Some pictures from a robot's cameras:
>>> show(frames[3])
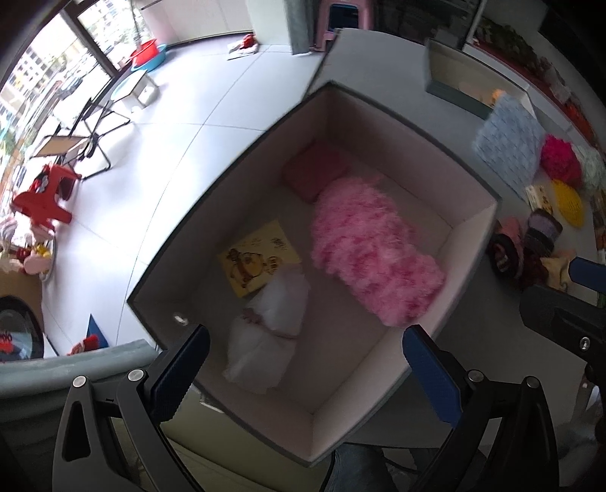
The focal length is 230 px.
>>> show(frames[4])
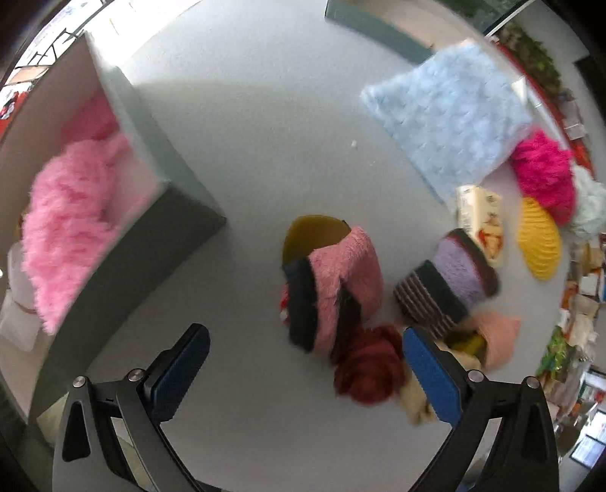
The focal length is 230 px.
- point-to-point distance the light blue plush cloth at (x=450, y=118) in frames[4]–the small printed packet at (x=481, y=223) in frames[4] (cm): 11.0
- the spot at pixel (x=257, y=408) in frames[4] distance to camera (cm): 16.1
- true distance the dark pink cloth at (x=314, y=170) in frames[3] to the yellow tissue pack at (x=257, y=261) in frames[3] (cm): 11.7
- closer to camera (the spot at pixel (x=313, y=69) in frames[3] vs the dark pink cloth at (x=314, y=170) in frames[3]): dark pink cloth at (x=314, y=170) in frames[3]
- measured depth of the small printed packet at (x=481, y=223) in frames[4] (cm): 15.8
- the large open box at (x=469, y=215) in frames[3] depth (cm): 20.5
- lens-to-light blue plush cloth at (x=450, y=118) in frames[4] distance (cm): 16.6
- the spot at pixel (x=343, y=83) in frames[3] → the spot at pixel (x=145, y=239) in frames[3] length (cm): 100.7
